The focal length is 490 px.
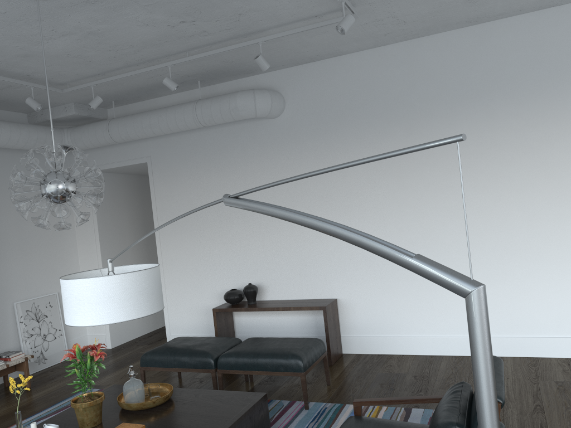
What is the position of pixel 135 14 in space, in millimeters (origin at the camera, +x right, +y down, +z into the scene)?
(-1117, -1491, 3689)

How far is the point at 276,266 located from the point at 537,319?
2.73m

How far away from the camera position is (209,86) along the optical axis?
5.95 m

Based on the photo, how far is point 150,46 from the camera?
14.4 ft

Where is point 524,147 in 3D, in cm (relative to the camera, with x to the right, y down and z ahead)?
(225, -63, 465)

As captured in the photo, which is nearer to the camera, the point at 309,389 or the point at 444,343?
the point at 309,389

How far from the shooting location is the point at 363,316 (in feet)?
17.6

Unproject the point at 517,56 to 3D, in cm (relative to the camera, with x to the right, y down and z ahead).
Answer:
(218, -148, 463)

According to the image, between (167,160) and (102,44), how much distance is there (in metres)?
2.15

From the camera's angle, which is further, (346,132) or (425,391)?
(346,132)

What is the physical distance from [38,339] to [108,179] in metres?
2.30

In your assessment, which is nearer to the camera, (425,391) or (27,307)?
(425,391)

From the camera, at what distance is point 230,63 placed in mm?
5142

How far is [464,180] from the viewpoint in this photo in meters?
4.87

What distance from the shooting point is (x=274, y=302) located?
220 inches

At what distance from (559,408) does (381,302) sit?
1.99m

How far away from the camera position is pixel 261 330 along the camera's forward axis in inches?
230

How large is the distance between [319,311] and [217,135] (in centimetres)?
240

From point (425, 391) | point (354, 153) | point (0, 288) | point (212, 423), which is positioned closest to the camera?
point (212, 423)

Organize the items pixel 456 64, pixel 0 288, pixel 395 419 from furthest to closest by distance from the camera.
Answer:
1. pixel 0 288
2. pixel 456 64
3. pixel 395 419

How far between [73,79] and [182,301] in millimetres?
2885

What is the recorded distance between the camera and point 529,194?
466 centimetres

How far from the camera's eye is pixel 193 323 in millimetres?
6219
